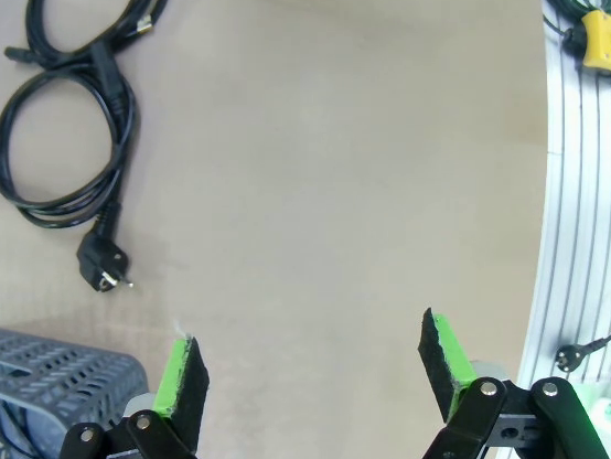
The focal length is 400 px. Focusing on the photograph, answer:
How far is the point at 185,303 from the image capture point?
296 mm

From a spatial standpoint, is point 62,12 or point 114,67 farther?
point 62,12

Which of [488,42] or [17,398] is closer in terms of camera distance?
[17,398]

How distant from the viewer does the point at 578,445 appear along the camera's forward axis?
0.210 ft

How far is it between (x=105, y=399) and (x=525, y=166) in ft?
1.154

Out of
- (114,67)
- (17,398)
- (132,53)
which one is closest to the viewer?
(17,398)

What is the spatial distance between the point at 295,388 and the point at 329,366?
0.108ft

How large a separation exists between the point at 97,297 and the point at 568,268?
515 mm

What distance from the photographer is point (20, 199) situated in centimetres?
28.2

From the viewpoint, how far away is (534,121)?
0.901ft

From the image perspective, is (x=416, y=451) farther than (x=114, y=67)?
Yes

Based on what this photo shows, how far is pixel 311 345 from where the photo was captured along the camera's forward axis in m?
0.292

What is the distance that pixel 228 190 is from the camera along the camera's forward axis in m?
0.290

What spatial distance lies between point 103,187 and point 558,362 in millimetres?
520

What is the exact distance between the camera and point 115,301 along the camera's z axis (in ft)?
0.982

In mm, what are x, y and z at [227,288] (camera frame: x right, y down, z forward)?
(-58, 44, 293)

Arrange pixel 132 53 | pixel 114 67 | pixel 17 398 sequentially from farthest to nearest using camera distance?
1. pixel 132 53
2. pixel 114 67
3. pixel 17 398

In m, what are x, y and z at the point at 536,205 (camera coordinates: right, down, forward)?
(0.181, -0.019, 0.278)

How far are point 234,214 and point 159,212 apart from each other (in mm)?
60

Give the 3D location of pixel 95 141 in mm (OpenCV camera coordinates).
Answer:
(-173, -72, 293)

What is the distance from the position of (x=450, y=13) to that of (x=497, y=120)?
9.5 centimetres

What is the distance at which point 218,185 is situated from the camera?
0.290 metres

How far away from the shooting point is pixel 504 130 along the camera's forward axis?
276 millimetres
